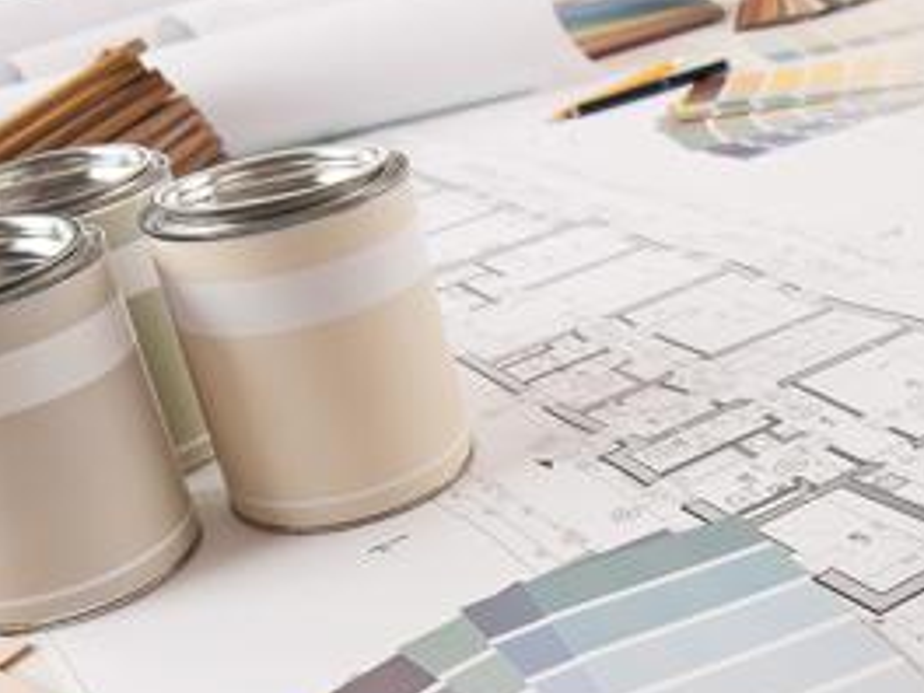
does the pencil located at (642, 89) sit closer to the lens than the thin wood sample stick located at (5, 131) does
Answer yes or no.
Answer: No
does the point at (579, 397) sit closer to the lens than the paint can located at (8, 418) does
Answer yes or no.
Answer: No
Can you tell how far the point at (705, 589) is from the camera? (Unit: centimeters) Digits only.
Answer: 75.5
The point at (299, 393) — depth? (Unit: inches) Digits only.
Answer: 31.7
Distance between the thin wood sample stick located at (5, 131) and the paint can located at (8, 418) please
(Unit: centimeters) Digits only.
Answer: 38.6
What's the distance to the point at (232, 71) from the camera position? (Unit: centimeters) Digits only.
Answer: 127.4
